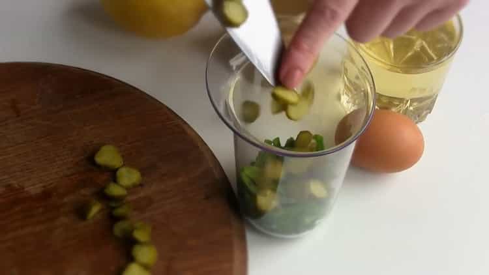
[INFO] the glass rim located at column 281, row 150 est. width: 9 cm
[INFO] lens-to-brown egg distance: 57 cm
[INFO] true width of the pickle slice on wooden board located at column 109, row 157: 2 cm
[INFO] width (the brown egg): 4 cm
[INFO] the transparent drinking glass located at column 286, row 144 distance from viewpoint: 54 cm
